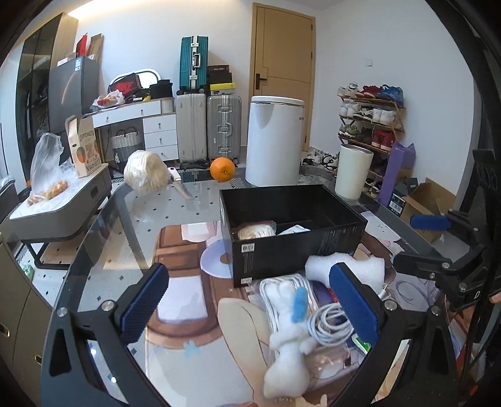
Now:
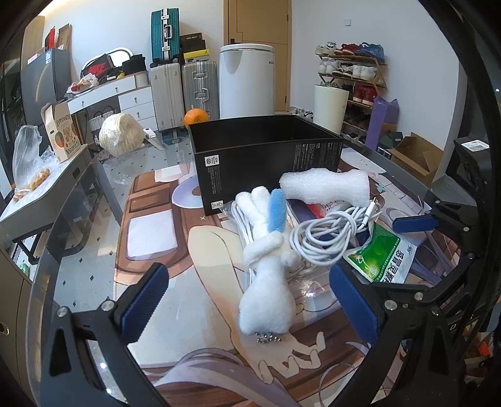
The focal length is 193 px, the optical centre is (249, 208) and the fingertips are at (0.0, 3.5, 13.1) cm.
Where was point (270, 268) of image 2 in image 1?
[291, 351]
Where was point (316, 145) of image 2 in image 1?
[342, 230]
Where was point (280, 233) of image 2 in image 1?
[300, 326]
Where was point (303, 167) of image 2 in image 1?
[327, 250]
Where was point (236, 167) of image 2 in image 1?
[267, 252]
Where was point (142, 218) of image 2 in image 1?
[171, 281]
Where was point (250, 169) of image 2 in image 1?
[280, 254]
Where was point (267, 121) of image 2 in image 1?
[295, 190]
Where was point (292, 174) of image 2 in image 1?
[317, 258]
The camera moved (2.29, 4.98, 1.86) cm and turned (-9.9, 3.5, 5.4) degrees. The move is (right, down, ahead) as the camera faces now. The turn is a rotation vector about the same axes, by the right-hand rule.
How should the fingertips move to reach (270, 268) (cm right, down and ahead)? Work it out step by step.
Match in image 1: (291, 351)
Lens distortion: too large to triangulate
Estimated depth ≈ 11.6 cm
Right of the camera ≈ 1.3 cm
Down from the camera ≈ 3.8 cm
From the fingertips = (right, down, depth) - fingertips = (1.3, 3.8, 11.6) - (0.0, 3.5, 13.1) = (1.3, 0.3, -1.5) cm
Between the fingers? yes
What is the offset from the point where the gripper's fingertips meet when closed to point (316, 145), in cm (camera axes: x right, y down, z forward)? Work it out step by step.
Match in image 1: (342, 230)
Lens distortion: too large to triangulate
Estimated depth ≈ 19.7 cm
Right of the camera ≈ 7.4 cm
Down from the camera ≈ -7.0 cm
From the fingertips = (right, down, depth) - fingertips = (7.4, -7.0, 19.7) - (0.0, 3.5, 13.1) = (7.4, -10.5, 6.6) cm
Between the fingers? no
